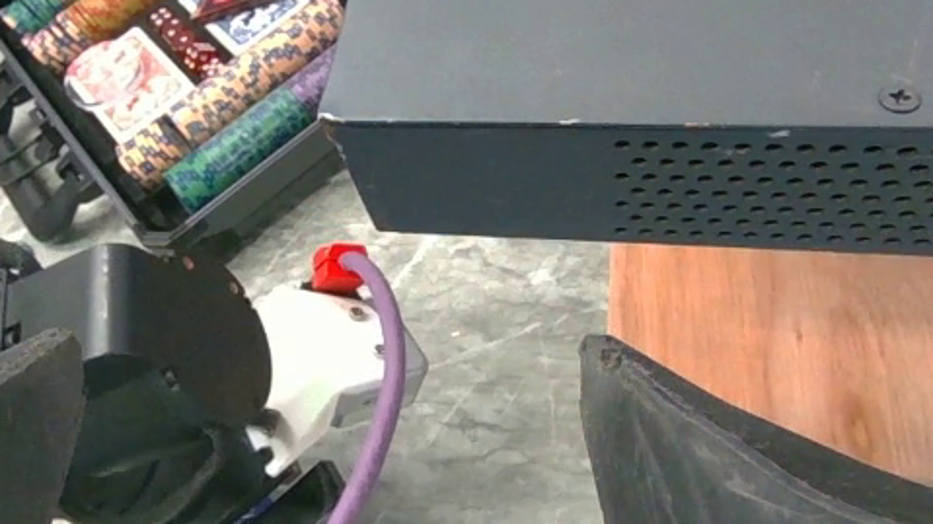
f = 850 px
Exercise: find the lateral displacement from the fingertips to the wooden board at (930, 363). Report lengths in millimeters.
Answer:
Right by 274 millimeters
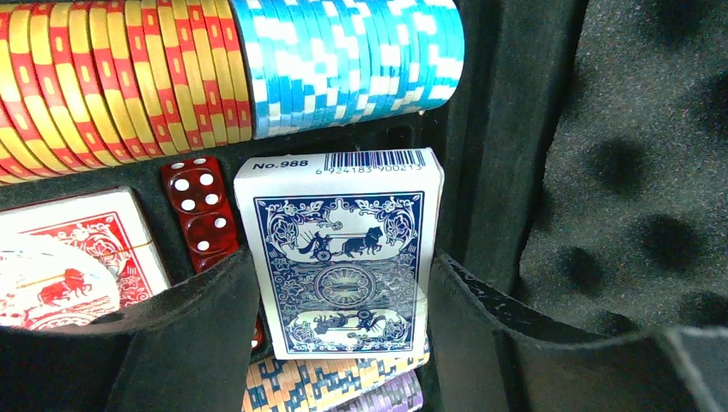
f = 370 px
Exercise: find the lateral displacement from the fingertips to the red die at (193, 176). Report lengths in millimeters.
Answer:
Left by 49 millimeters
